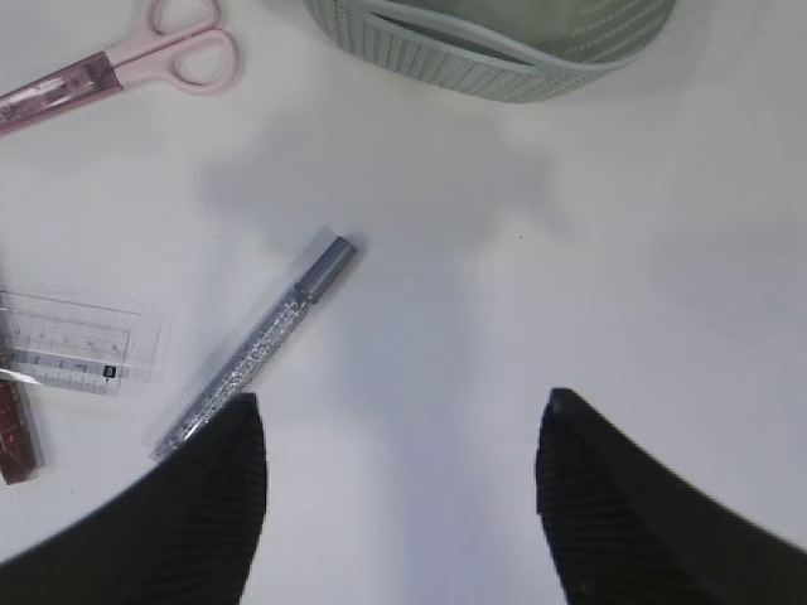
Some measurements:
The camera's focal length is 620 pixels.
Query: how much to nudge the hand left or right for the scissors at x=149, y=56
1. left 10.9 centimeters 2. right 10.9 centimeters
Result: 1
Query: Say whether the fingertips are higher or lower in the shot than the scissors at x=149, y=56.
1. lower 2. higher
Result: 1
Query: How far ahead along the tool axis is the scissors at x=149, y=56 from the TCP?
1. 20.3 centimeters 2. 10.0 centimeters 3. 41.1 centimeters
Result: 1
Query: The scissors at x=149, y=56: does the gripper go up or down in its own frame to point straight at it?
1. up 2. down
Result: 1
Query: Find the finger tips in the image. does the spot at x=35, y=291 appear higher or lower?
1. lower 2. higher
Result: 2
